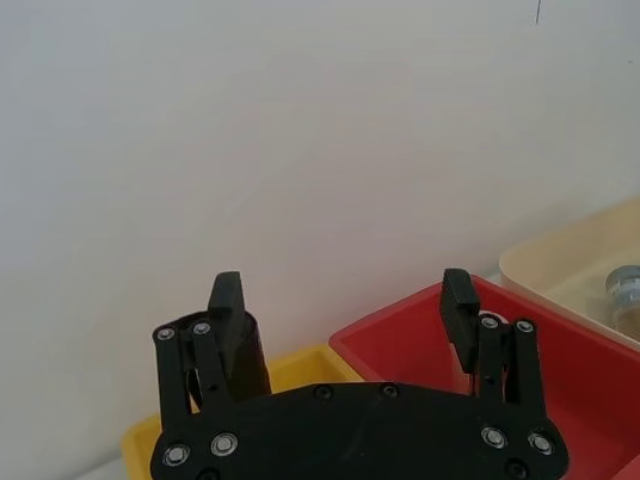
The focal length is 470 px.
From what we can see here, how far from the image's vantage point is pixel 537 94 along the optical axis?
1.817 feet

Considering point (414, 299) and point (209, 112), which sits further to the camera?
point (414, 299)

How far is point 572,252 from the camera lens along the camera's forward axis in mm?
587

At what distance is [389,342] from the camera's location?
0.469 meters

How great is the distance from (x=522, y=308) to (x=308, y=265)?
0.703 feet

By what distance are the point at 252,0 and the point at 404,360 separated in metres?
0.359

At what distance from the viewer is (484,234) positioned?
1.882 ft

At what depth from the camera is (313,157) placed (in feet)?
1.393

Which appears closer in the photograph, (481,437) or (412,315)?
(481,437)

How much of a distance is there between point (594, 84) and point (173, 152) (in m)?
0.546

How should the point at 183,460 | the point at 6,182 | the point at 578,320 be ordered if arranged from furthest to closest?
the point at 578,320 → the point at 6,182 → the point at 183,460

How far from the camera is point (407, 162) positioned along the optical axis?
0.481 metres

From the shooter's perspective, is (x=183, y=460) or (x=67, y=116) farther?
(x=67, y=116)

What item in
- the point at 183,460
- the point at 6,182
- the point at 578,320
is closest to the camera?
the point at 183,460

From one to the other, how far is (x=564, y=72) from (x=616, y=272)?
0.254 meters

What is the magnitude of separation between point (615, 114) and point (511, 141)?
217mm

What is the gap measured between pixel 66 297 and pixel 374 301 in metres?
0.294

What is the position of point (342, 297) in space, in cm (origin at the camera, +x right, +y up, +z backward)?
(2.3, -6.0, -48.7)

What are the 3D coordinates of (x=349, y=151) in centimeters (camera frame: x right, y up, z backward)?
(2.8, 8.3, -44.1)

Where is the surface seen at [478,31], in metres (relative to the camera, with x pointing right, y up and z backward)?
(0.164, 0.215, -0.477)

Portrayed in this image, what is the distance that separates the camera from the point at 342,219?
1.502 ft

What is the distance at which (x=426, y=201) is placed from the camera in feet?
1.668

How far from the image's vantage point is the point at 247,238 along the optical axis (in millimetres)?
414
